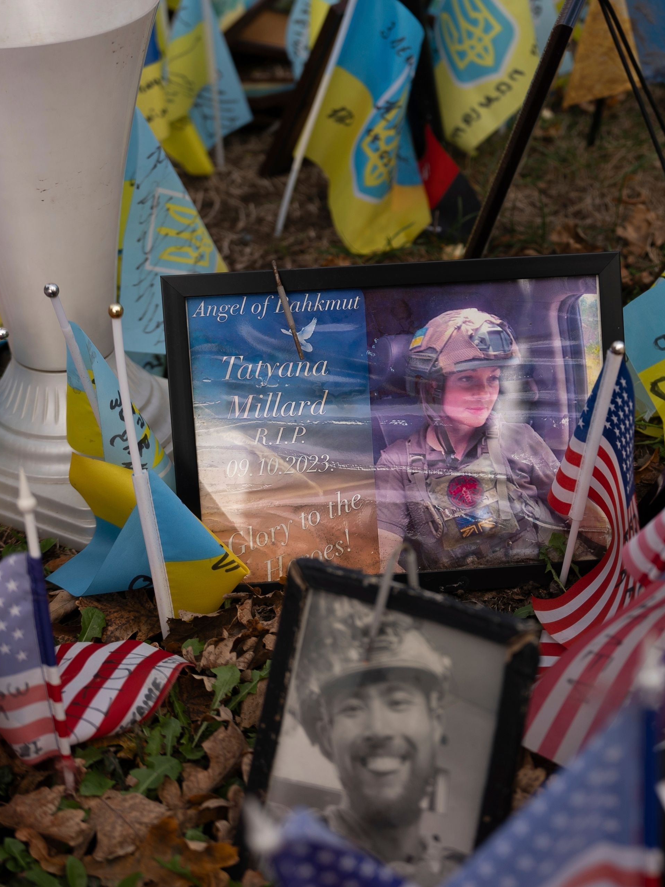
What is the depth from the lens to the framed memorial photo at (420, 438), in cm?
102.1
